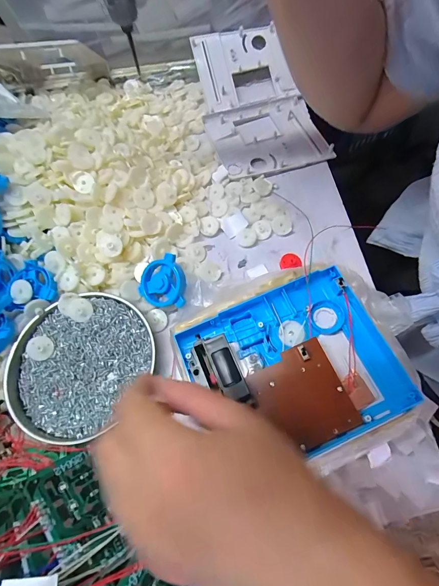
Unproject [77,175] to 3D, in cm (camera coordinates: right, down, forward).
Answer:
(-15.4, -12.8, 34.0)

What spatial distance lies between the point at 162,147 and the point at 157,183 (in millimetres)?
78

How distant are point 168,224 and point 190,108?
0.216 metres

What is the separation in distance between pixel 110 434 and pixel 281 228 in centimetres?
27.6

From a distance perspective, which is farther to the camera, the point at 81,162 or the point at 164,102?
the point at 164,102

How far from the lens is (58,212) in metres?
0.342

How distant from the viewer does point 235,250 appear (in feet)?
1.170

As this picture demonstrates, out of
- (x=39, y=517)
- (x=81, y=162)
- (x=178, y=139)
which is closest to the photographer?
(x=39, y=517)

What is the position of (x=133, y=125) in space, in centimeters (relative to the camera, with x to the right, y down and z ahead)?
(-12.0, -23.4, 43.4)

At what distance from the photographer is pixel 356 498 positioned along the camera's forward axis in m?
0.252

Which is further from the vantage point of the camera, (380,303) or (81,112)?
(81,112)

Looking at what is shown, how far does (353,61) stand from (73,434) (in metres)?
0.407

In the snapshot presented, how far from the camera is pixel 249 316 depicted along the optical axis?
289 mm

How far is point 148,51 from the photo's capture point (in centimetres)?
48.0

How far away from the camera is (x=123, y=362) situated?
30.9 centimetres

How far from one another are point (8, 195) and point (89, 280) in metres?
0.129

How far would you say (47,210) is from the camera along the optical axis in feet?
1.115

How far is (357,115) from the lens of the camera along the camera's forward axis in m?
0.319

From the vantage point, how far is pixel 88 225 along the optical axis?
1.121 ft

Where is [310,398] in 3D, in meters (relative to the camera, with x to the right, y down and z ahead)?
(0.074, 0.085, 0.251)

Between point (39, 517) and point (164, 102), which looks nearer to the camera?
point (39, 517)

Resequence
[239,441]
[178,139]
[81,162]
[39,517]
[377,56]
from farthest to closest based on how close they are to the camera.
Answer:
[178,139], [81,162], [377,56], [39,517], [239,441]

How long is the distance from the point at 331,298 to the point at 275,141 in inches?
9.70
